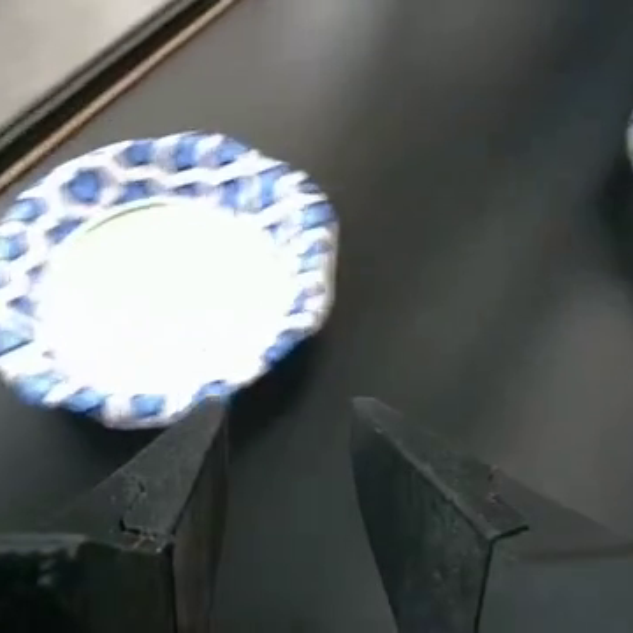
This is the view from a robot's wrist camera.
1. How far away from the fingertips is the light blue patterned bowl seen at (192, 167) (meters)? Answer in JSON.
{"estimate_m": 0.264}
